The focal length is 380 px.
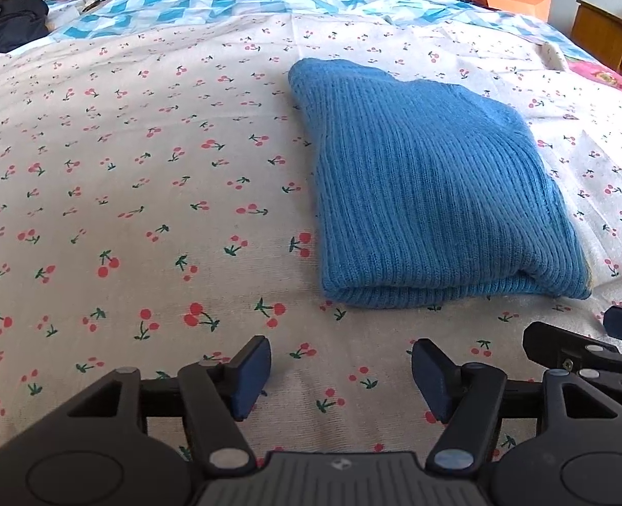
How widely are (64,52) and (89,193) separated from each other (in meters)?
0.450

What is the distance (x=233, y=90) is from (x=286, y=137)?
0.118 metres

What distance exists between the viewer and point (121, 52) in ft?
1.512

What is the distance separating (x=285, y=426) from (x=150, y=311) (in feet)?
0.293

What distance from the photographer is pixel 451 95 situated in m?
0.289

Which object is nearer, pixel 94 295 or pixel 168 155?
pixel 94 295

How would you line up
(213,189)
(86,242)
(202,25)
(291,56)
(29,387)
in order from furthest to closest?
(202,25) → (291,56) → (213,189) → (86,242) → (29,387)

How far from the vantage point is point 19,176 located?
242 mm

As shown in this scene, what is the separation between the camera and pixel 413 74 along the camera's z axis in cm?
40.5

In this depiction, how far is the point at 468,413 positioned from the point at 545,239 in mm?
150

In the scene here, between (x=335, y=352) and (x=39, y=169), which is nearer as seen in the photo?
(x=335, y=352)

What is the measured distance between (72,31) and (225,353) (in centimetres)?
78.9

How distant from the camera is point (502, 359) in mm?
161

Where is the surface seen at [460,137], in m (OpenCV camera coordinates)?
(0.096, -0.075, 0.225)

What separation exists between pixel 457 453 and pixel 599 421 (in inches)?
1.30

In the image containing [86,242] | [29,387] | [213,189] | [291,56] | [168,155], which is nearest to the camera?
[29,387]

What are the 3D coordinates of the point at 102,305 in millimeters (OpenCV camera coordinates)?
(-109, 27, 177)

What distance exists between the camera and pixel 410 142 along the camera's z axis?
0.199 meters

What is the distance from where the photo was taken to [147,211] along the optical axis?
8.70 inches

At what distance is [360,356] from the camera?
17.0 cm

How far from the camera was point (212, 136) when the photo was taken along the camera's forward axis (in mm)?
284

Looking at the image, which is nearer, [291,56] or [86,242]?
[86,242]

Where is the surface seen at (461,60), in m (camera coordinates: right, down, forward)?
(0.185, -0.244, 0.410)
